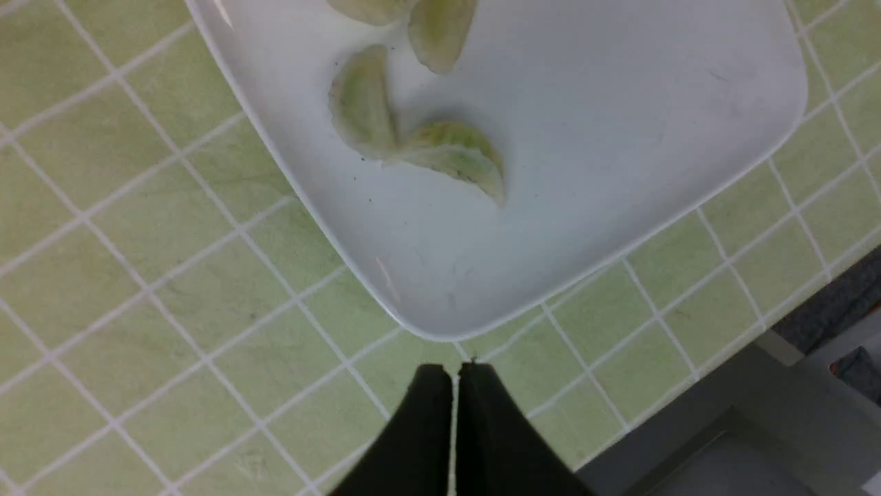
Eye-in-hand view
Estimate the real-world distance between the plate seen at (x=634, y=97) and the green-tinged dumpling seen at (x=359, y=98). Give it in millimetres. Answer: Roughly 134 millimeters.
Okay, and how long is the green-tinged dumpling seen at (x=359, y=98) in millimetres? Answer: Roughly 43 millimeters.
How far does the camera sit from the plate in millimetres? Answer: Roughly 301 millimeters.
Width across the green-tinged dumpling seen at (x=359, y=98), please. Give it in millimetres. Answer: Roughly 24 millimeters.
